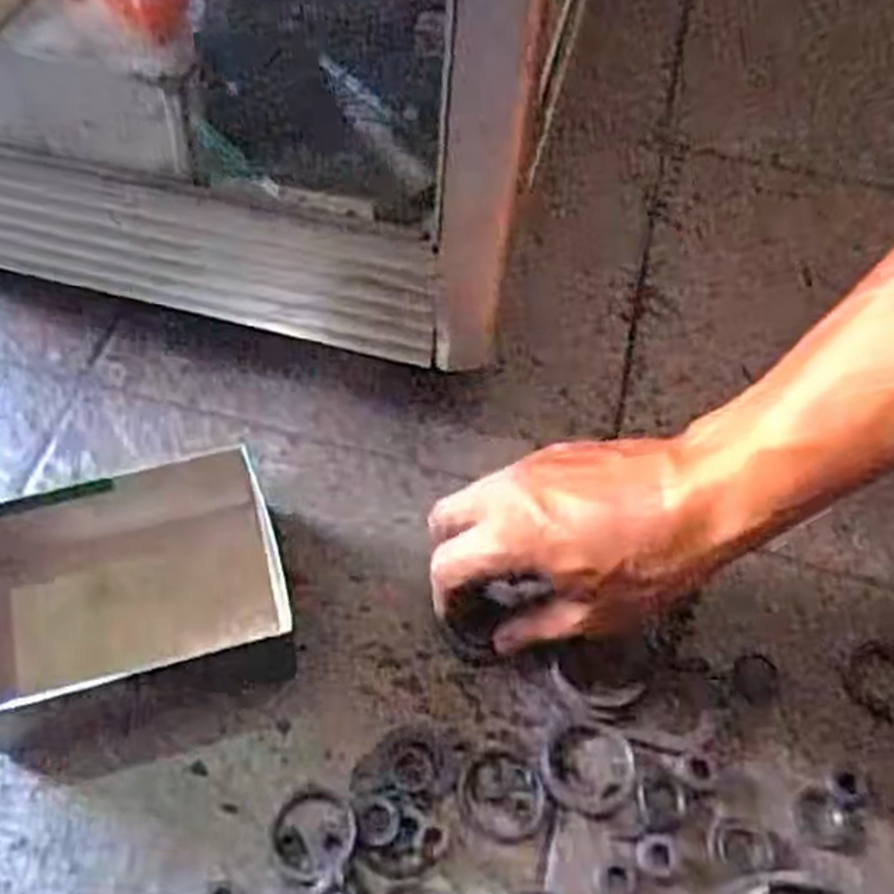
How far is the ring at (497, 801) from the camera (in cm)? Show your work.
Opposite edges: (503, 748), (503, 843)
Physical span ≈ 4.2 cm
Span in the image = 843 - 748 = 95 px
Focal length ≈ 990 px
Distance from the camera = focal length × physical span / span in the image = 990 × 4.2 / 95 = 43.8 cm
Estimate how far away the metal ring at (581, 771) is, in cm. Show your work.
Opposite edges: (539, 771), (636, 771)
Physical span ≈ 4.3 cm
Span in the image = 636 - 539 = 97 px
Distance from the camera = focal length × physical span / span in the image = 990 × 4.3 / 97 = 43.9 cm
